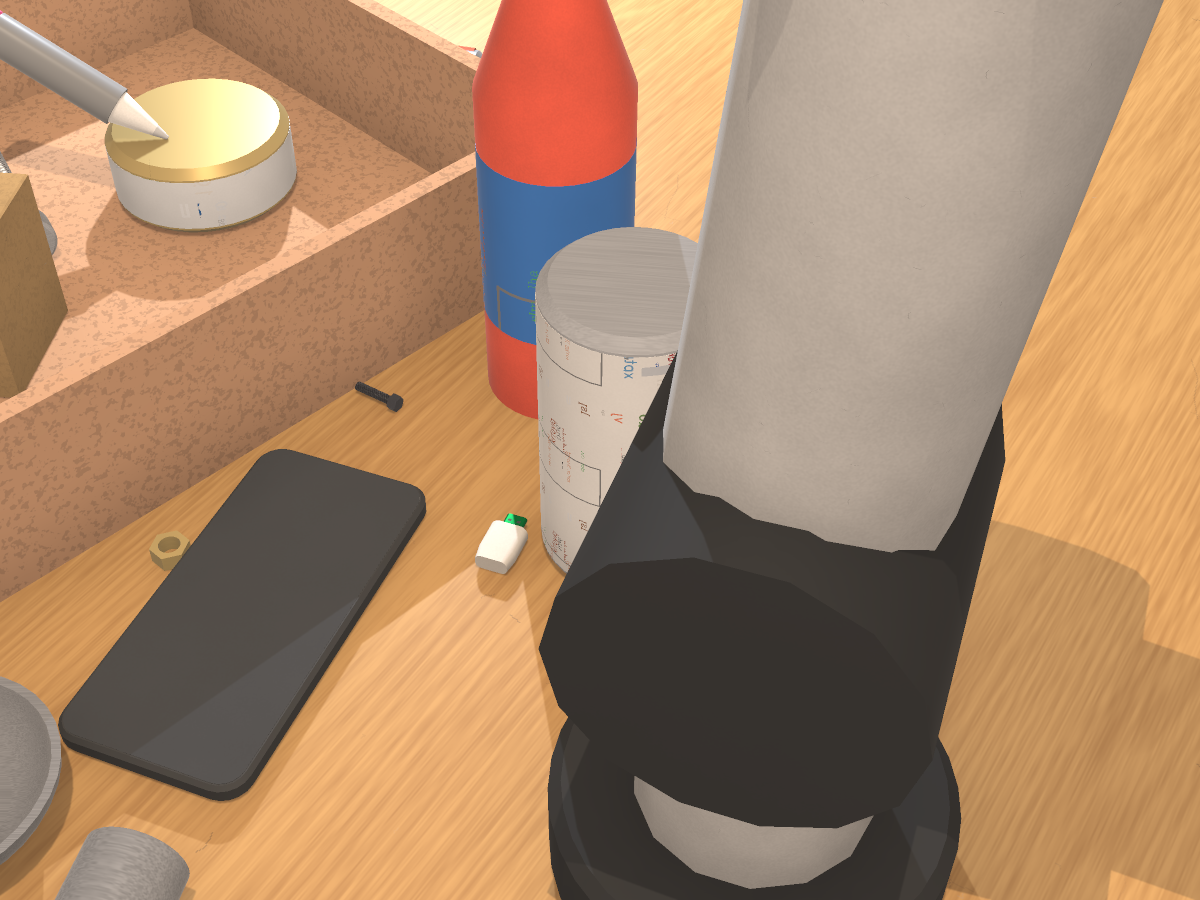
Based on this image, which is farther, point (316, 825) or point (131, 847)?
point (316, 825)

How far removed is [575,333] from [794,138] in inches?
8.49

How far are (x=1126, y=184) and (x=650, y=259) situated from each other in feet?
1.15

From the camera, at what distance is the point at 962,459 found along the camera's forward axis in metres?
0.34

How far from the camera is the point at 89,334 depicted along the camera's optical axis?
26.36 inches

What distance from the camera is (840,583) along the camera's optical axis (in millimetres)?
336

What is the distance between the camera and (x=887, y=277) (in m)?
0.29

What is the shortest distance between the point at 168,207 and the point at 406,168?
118 mm

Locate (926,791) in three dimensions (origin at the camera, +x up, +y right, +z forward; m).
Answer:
(-0.103, 0.098, 0.470)

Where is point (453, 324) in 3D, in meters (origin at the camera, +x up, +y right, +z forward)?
(0.055, -0.064, 0.677)

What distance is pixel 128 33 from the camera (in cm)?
82.9

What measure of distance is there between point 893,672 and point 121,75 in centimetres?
62.8

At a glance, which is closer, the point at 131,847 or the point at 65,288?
the point at 131,847

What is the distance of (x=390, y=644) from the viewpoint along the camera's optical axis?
553 mm

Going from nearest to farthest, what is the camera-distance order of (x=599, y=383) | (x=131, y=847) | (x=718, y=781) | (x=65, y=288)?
(x=718, y=781)
(x=131, y=847)
(x=599, y=383)
(x=65, y=288)

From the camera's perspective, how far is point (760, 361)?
316 millimetres

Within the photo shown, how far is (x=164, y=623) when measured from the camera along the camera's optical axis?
0.55 metres
